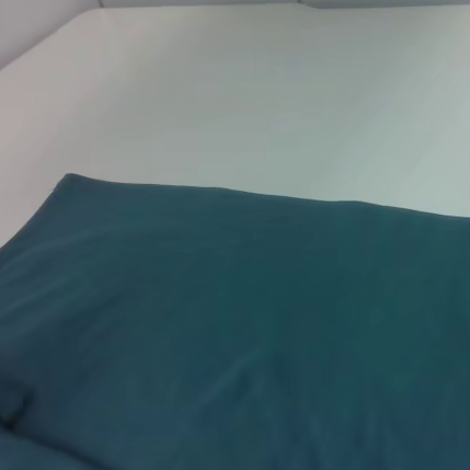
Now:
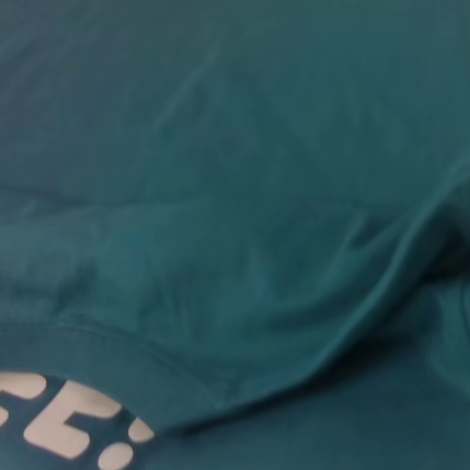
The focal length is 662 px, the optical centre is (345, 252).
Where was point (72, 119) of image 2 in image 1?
[116, 395]
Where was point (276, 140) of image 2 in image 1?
[295, 451]
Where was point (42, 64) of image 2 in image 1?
[99, 331]
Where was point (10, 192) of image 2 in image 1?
[47, 463]
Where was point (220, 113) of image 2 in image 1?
[249, 412]
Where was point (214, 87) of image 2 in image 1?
[247, 383]
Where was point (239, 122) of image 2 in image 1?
[264, 424]
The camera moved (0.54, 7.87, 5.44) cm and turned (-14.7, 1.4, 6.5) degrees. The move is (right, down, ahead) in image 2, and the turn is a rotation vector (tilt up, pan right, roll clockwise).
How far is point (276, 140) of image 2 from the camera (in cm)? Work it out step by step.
Same point in image 1: (295, 451)
Lens distortion: small
With the camera's turn undone = (295, 451) rotated by (14.7, -1.4, -6.5) degrees = (294, 281)
Parallax in y = 281 - 140 = 141 px
Pixels from centre = 281 - 252 = 29 px
Depth = (focal length * move down - pixels from centre * move ahead) / parallax = (662 * 7.87 - 29 * 5.44) / 141 = (5209.94 - 157.76) / 141 = 5052.18 / 141 = 35.8 cm
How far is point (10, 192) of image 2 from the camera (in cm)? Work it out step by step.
Same point in image 1: (47, 463)
Lens distortion: small
With the camera's turn undone = (47, 463) rotated by (14.7, -1.4, -6.5) degrees = (59, 319)
Parallax in y = 319 - 192 = 127 px
Pixels from centre = 319 - 252 = 67 px
Depth = (focal length * move down - pixels from centre * move ahead) / parallax = (662 * 7.87 - 67 * 5.44) / 127 = (5209.94 - 364.48) / 127 = 4845.46 / 127 = 38.2 cm
